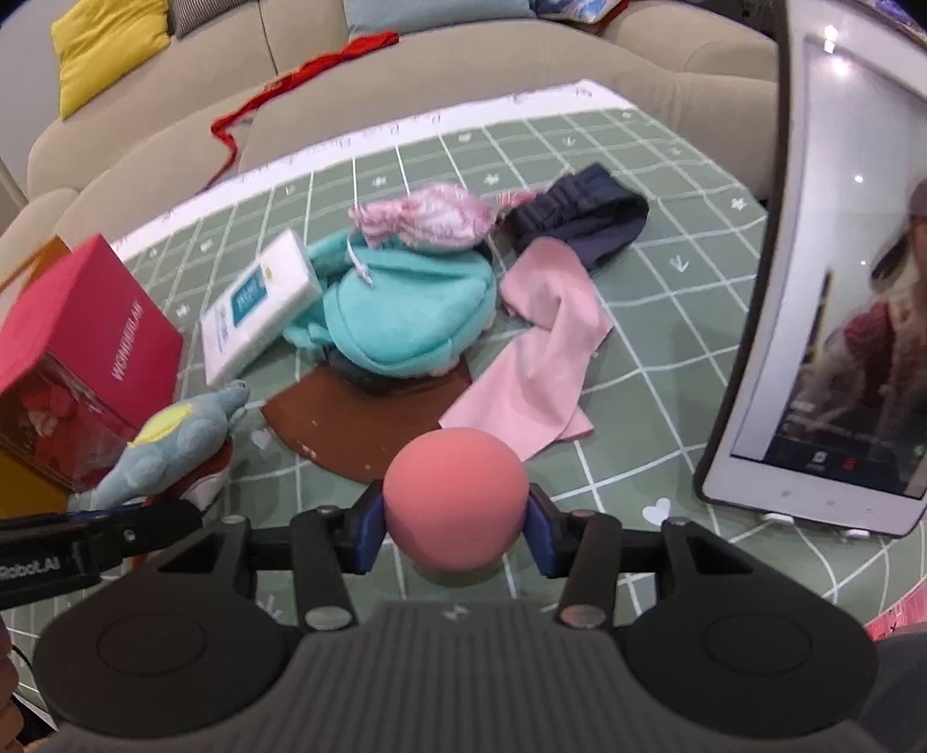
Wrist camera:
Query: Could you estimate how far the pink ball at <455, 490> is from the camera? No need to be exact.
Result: approx. 13 centimeters
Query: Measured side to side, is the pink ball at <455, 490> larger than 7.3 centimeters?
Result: nope
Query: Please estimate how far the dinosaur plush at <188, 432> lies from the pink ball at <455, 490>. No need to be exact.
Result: approx. 10 centimeters
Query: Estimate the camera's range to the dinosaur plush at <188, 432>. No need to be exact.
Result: approx. 14 centimeters
